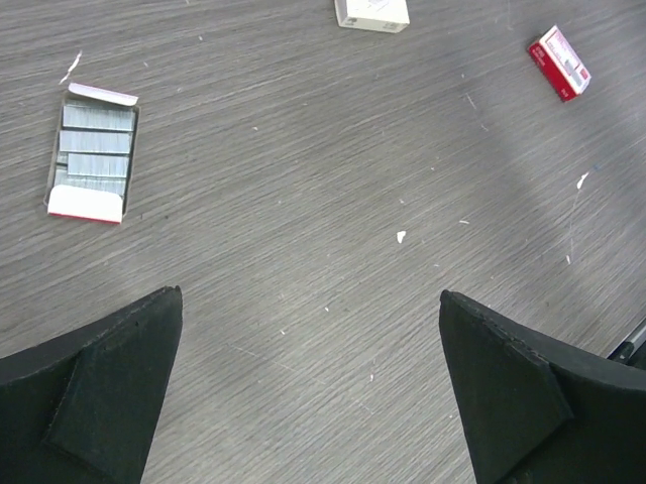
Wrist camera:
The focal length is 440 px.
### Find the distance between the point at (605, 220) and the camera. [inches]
Roughly 17.3 in.

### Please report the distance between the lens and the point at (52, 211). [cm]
22.2 cm, roughly.

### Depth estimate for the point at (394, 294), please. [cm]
Roughly 31.7 cm from the viewpoint.

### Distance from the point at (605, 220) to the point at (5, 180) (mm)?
It comes to 499 mm.

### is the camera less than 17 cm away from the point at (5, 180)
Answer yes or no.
no

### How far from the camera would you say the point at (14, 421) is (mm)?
About 65 mm from the camera.

